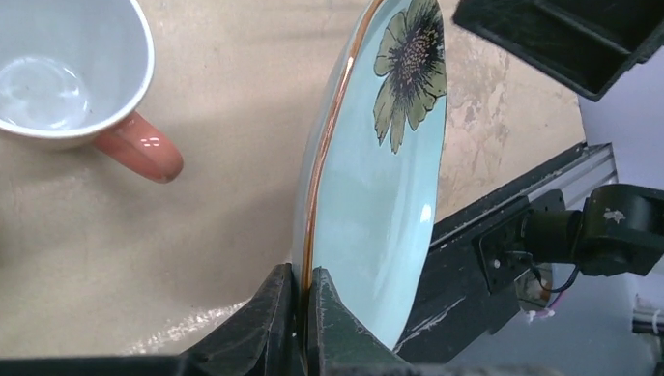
Q: Guess how far point 125,136 is from the lens. Measure in millimetres. Roughly is fine.
A: 196 millimeters
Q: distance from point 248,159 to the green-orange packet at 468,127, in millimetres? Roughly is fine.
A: I can't find the green-orange packet in this picture.
Q: closer one? point 538,171 / point 395,186
A: point 395,186
Q: What's the distance to the round pale green plate from the camera position, in millimetres? Roughly is fine.
A: 217 millimeters
